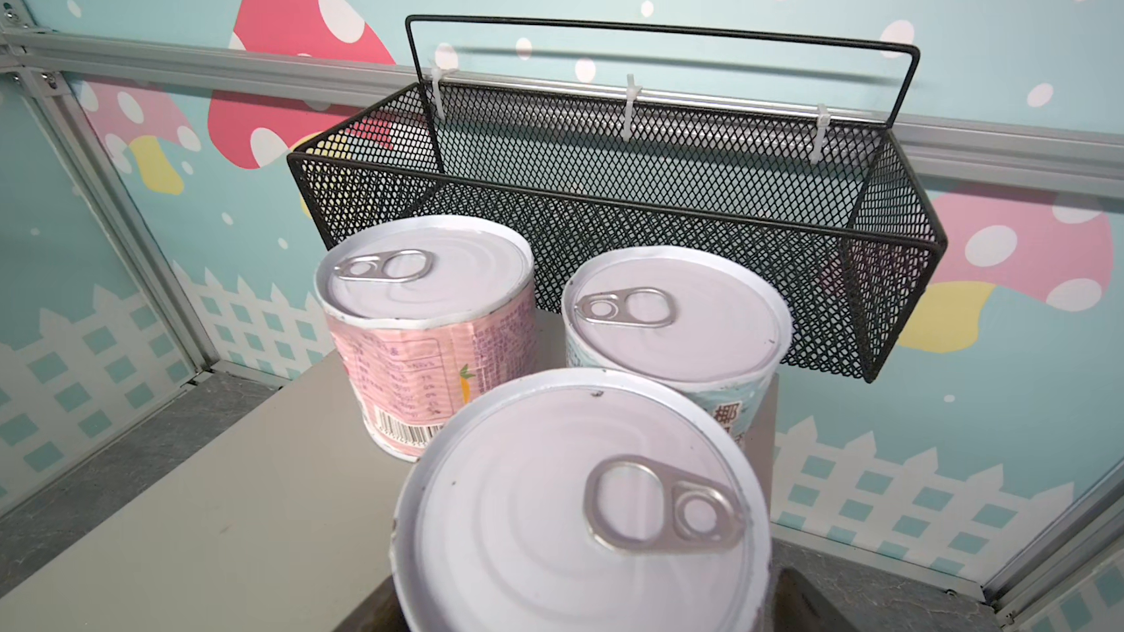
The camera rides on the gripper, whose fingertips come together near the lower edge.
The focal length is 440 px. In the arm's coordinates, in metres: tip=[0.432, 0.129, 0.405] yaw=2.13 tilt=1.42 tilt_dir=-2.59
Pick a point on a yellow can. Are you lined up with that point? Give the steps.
Yellow can: at (584, 546)
Where the gripper would land if it went straight down: (590, 602)
Error right in the image ≈ -0.002 m
Error up in the image ≈ -0.003 m
Image right, in the arm's axes = (cos(yaw), sin(yaw)) = (cos(2.13), sin(2.13)) = (-0.531, 0.848)
Image up, in the arm's axes = (-sin(yaw), cos(yaw)) = (-0.848, -0.531)
Move = error right × image right + error up × image up = -0.002 × (-0.531, 0.848) + (-0.003) × (-0.848, -0.531) = (0.004, 0.000) m
Goal = tip + move = (0.432, 0.129) + (0.004, 0.000) = (0.436, 0.129) m
Distance to move = √(0.004² + 0.000²) = 0.004 m
Lined up (within 0.02 m)? 0.004 < 0.02, so yes
